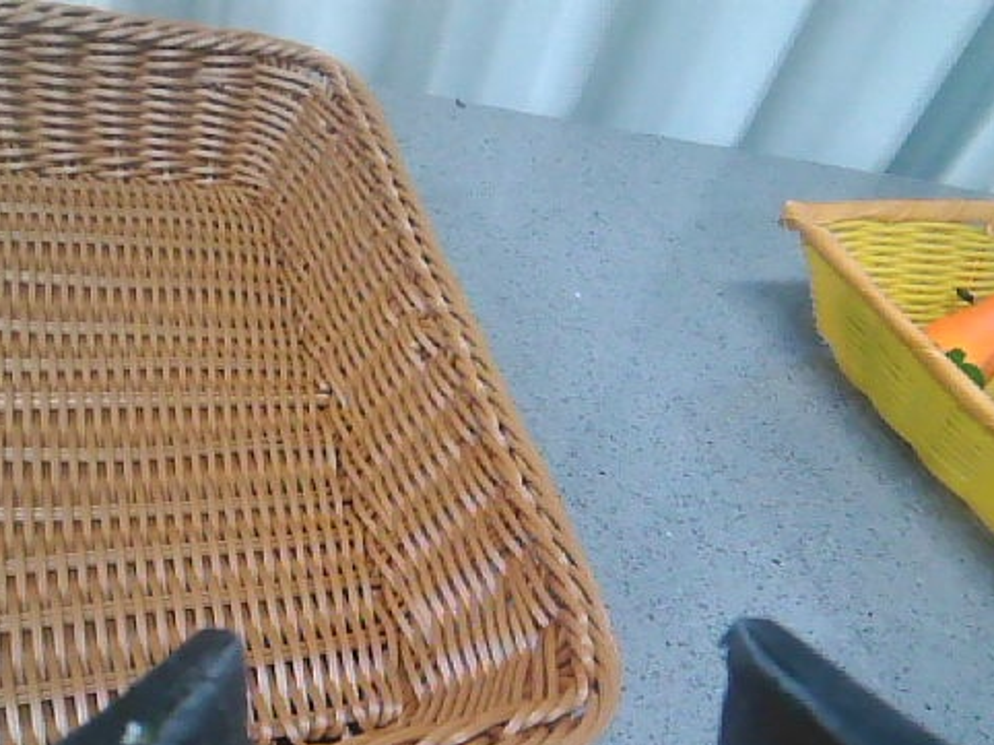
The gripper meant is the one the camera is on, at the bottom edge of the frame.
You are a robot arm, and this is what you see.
The separation between the fingertips and the brown basket near (163, 382) measures 26.3 cm.
